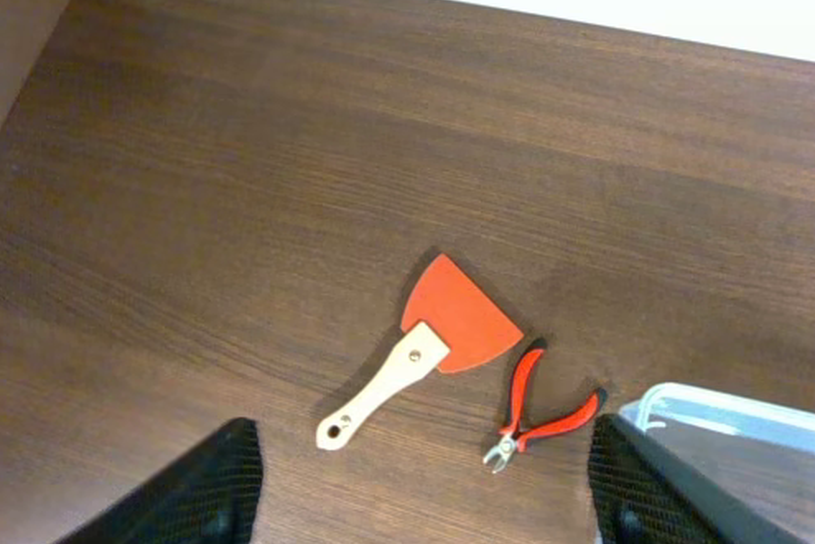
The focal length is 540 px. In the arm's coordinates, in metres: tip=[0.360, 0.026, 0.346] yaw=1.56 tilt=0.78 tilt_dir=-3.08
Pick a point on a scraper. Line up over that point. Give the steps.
Scraper: pixel (458, 330)
Spot straight below the gripper: (460, 434)
Error right in the image ≈ 0.000 m
Error up in the image ≈ 0.083 m
Image right, in the arm's axes = (cos(yaw), sin(yaw)) = (cos(1.56), sin(1.56)) = (0.011, 1.000)
Image up, in the arm's axes = (-sin(yaw), cos(yaw)) = (-1.000, 0.011)
Move = error right × image right + error up × image up = 0.000 × (0.011, 1.000) + 0.083 × (-1.000, 0.011) = (-0.083, 0.001) m
New position = tip + move = (0.360, 0.026) + (-0.083, 0.001) = (0.277, 0.027) m
Length of the move = √((-0.083)² + 0.001²) = 0.083 m
Already lined up (within 0.02 m)? 0.083 ≥ 0.02, so no
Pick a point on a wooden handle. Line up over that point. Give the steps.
Wooden handle: pixel (419, 351)
Spot straight below the gripper: (460, 434)
Error right in the image ≈ -0.034 m
Error up in the image ≈ 0.066 m
Image right, in the arm's axes = (cos(yaw), sin(yaw)) = (cos(1.56), sin(1.56)) = (0.011, 1.000)
Image up, in the arm's axes = (-sin(yaw), cos(yaw)) = (-1.000, 0.011)
Move = error right × image right + error up × image up = -0.034 × (0.011, 1.000) + 0.066 × (-1.000, 0.011) = (-0.066, -0.033) m
New position = tip + move = (0.360, 0.026) + (-0.066, -0.033) = (0.294, -0.007) m
Length of the move = √((-0.066)² + (-0.033)²) = 0.074 m
Already lined up (within 0.02 m)? 0.074 ≥ 0.02, so no
